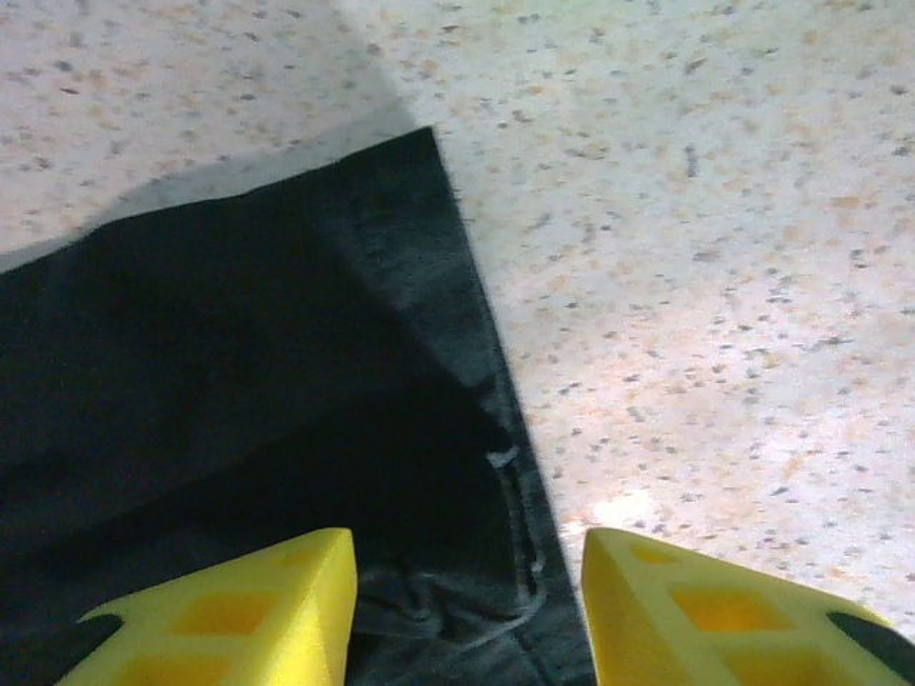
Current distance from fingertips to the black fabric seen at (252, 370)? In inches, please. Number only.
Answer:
3.3
